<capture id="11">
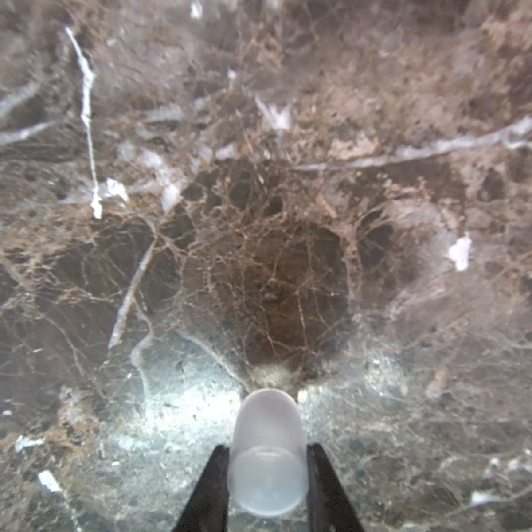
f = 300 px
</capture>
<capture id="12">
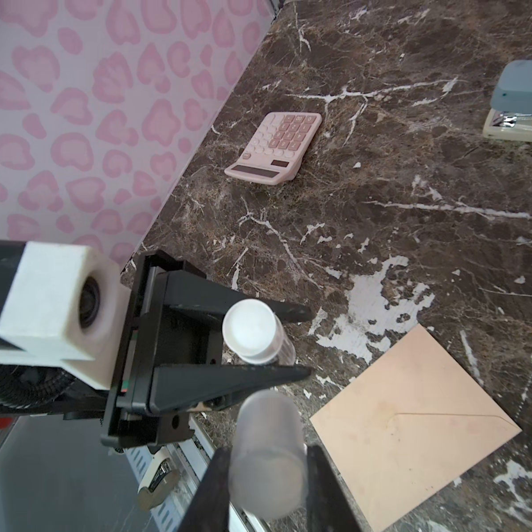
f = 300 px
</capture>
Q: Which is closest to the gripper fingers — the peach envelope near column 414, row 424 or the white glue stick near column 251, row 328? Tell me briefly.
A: Should be the white glue stick.
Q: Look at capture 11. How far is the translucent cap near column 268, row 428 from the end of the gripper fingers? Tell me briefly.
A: My estimate: 0.003 m.
